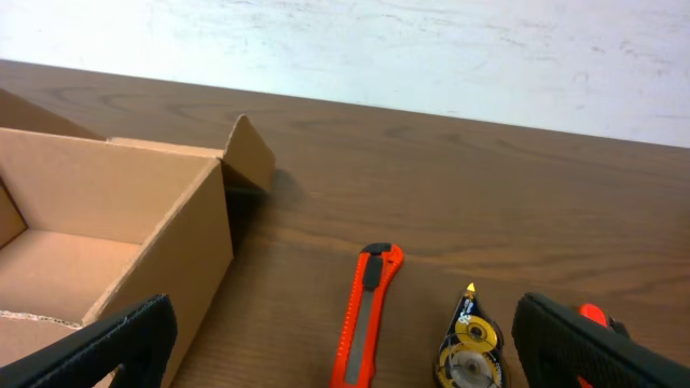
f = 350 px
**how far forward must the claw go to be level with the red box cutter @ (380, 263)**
Approx. 0.171 m.

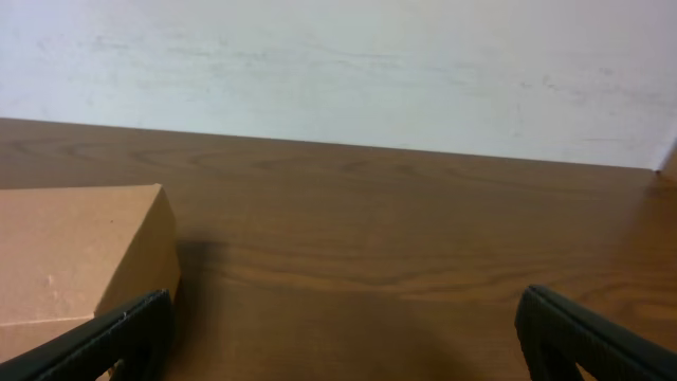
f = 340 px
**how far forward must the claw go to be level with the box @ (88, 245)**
Approx. 0.100 m.

